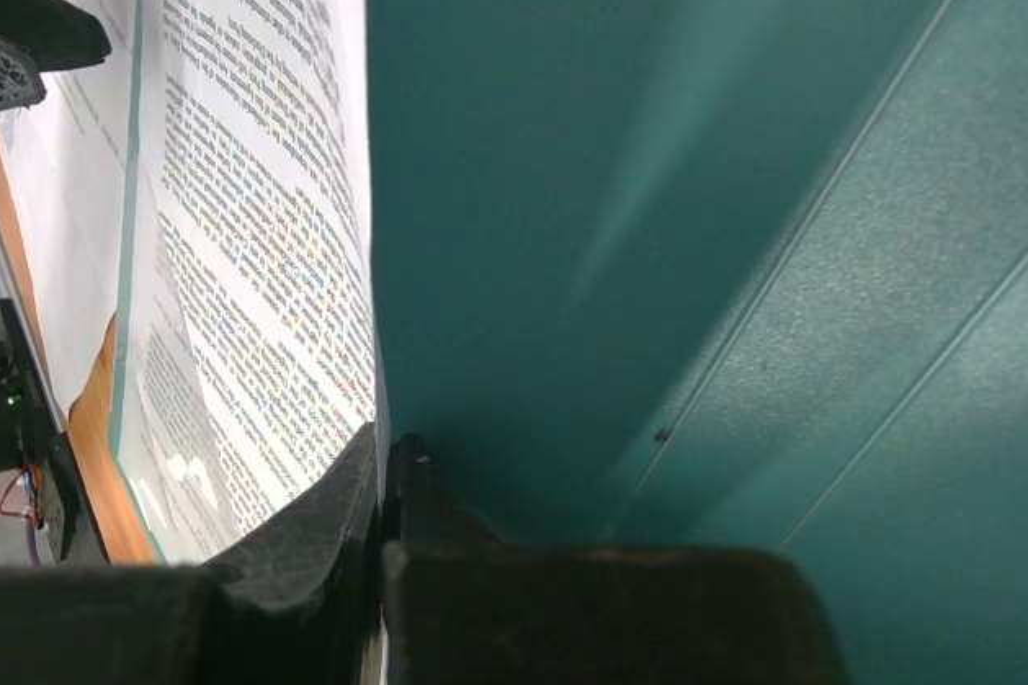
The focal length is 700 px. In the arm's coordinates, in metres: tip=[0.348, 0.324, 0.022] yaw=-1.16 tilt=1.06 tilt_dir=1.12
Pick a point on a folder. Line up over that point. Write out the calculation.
Folder: at (713, 211)
Where the gripper would land: (411, 435)
Gap right in the image ≈ 0.068 m
Gap up in the image ≈ 0.044 m
Image right, in the arm's axes = (cos(yaw), sin(yaw)) = (cos(-1.16), sin(-1.16)) = (0.399, -0.917)
Image up, in the arm's axes = (-sin(yaw), cos(yaw)) = (0.917, 0.399)
Move = gap right × image right + gap up × image up = 0.068 × (0.399, -0.917) + 0.044 × (0.917, 0.399) = (0.067, -0.045) m
Goal = tip + move = (0.348, 0.324) + (0.067, -0.045) = (0.415, 0.279) m
Length of the move = √(0.067² + (-0.045)²) = 0.081 m
Lined up to begin with (within 0.02 m)? 0.081 ≥ 0.02, so no
